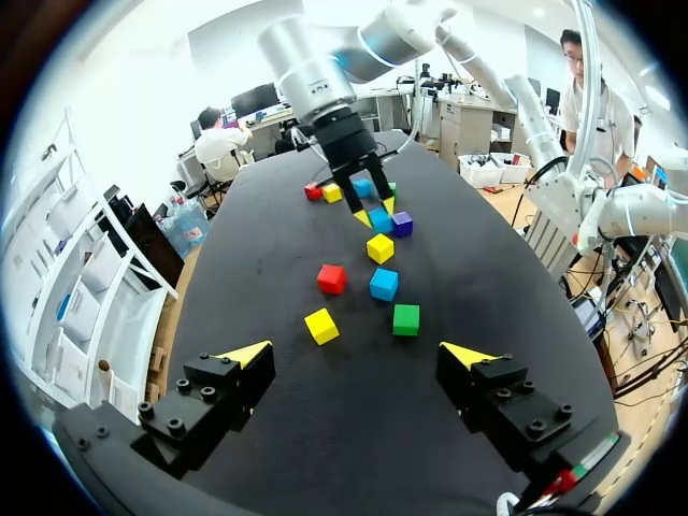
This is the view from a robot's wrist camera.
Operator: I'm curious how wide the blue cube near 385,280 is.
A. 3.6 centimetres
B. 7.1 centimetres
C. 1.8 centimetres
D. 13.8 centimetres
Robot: A.
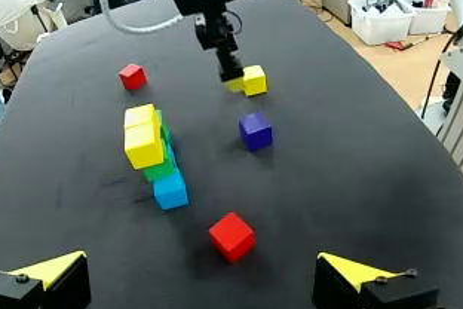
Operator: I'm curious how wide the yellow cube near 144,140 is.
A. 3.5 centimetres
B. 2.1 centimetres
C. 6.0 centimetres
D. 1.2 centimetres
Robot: A.
